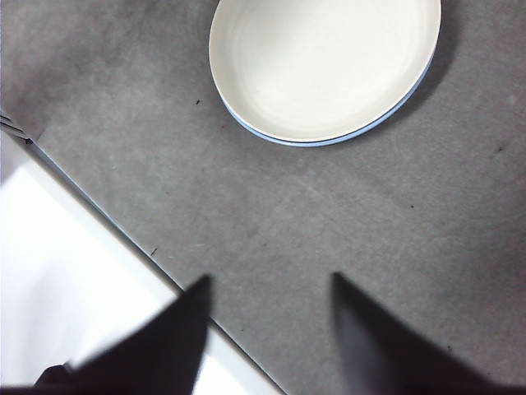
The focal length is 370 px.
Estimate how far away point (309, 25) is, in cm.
35.4
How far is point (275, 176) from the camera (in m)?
0.341
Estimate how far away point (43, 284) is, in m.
0.391
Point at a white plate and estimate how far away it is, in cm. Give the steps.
Location: (309, 72)
Edges: (212, 72), (424, 72)
Size in pixels = 424 - 212 = 212 px
Actual size: about 18.7 cm
Depth = focal length * actual size / size in pixels = 370 * 18.7 / 212 = 32.6 cm
